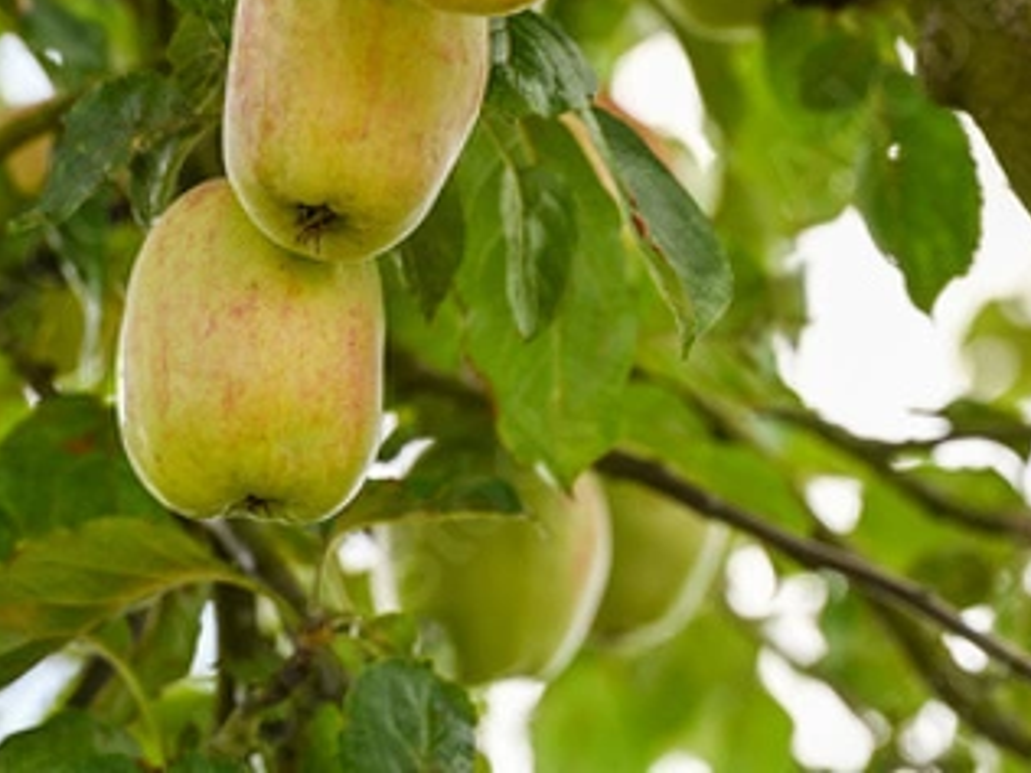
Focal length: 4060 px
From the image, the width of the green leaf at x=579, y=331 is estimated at 4.5 cm.
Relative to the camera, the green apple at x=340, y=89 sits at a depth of 81.4 cm.
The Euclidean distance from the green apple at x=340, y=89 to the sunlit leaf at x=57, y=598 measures 21.6 cm.
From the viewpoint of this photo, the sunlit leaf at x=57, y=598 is 98.1 cm away.
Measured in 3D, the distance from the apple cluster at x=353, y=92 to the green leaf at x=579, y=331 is 25.4 cm.
